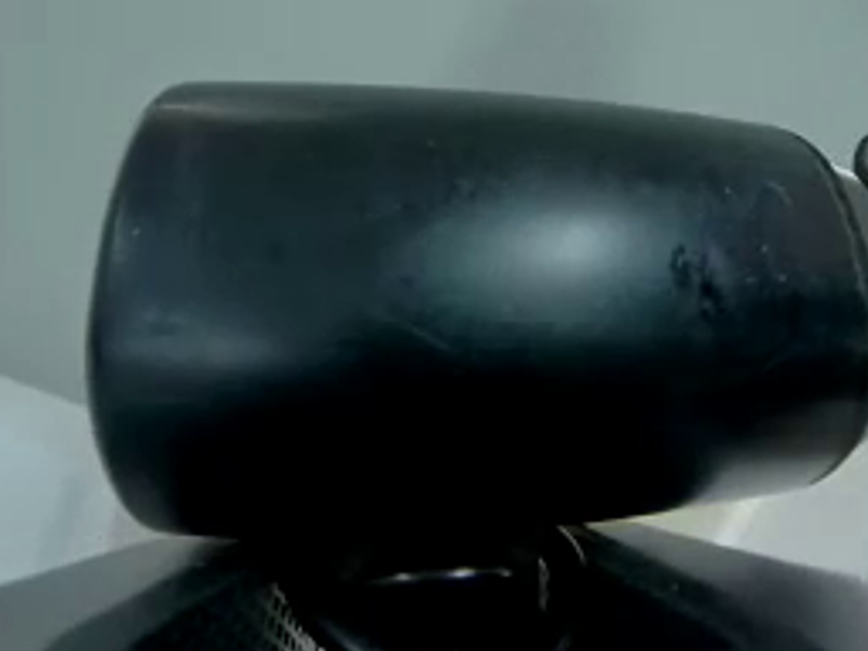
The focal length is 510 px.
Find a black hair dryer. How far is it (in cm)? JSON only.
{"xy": [479, 300], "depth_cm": 7.1}
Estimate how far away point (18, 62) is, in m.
0.42
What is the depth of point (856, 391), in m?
0.08
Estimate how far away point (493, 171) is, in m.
0.08
